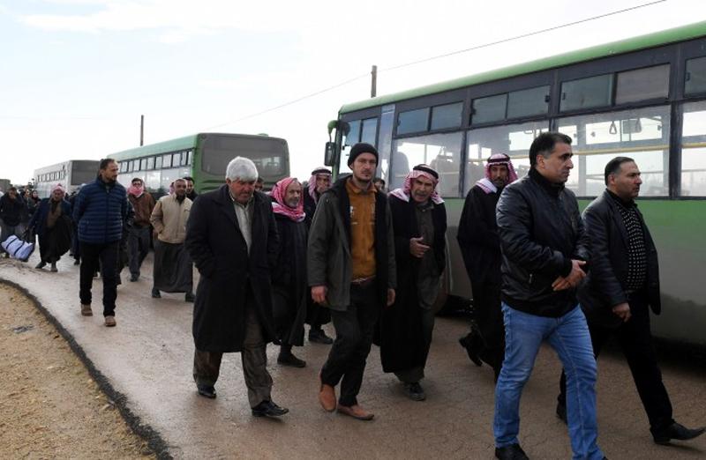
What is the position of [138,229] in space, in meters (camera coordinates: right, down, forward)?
(-3.88, -0.01, 12.60)

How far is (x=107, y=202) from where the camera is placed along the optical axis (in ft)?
26.5

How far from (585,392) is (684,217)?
3.06 meters

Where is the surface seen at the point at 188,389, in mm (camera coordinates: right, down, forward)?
(-1300, 1265, 5488)

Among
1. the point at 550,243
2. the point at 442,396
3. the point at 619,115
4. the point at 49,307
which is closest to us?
the point at 550,243

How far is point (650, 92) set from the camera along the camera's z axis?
6363mm

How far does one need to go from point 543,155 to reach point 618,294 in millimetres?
991

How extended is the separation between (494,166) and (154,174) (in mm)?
17203

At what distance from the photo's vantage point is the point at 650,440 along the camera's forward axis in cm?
446

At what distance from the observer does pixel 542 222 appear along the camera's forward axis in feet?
12.3

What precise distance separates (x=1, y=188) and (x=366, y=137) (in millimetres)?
44397

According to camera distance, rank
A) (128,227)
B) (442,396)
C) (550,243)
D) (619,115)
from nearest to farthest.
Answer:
(550,243), (442,396), (619,115), (128,227)

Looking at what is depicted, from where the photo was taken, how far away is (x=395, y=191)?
222 inches

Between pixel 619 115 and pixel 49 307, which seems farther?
pixel 49 307

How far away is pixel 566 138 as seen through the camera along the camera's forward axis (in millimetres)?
3799

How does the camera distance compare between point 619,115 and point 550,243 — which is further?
point 619,115

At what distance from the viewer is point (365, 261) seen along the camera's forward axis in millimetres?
4883

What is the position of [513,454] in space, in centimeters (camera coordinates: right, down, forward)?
(91, 127, 394)

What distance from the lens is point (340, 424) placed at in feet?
15.5

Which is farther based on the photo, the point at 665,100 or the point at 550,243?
the point at 665,100

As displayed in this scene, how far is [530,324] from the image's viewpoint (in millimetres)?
3771

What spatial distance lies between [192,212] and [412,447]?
7.19 ft

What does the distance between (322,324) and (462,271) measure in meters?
1.83
